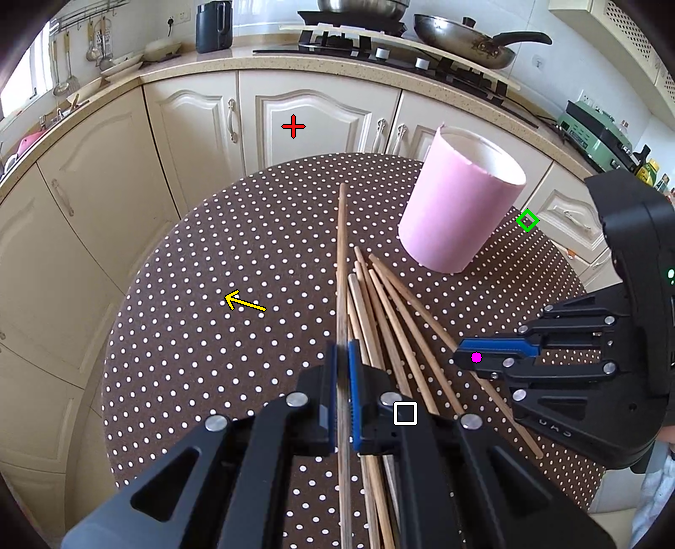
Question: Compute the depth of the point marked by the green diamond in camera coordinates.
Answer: 11.4 inches.

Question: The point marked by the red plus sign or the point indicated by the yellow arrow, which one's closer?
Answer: The point indicated by the yellow arrow.

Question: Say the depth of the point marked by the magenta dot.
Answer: 5.4 inches.

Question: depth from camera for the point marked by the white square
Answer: 2.8 inches.

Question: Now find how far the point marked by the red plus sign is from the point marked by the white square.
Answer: 25.5 inches.

